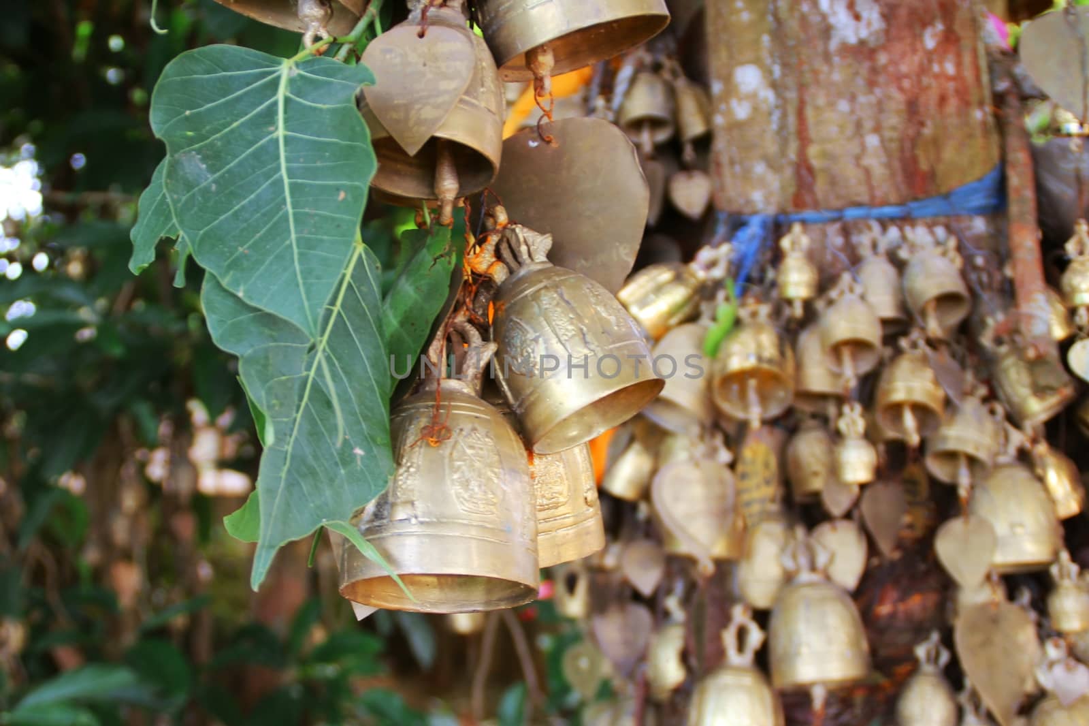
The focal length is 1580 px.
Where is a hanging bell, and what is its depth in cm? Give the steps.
Position in the image: (450, 502)
Edge pixels: (437, 611), (463, 310)
Size in the image = sqrt((463 - 437)^2 + (611 - 310)^2) = 302 px
Real size: about 15.6 cm
Depth = focal length * real size / size in the image = 1580 * 15.6 / 302 = 81.6 cm
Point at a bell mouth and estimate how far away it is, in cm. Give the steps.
Position in the image: (438, 592)
Edge pixels: (340, 592), (536, 594)
Size in the image = sqrt((536 - 340)^2 + (594 - 592)^2) = 196 px
Real size: about 10.7 cm
Depth = focal length * real size / size in the image = 1580 * 10.7 / 196 = 86.3 cm
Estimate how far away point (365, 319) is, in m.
0.796
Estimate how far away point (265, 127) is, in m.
0.774
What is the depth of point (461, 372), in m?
0.864
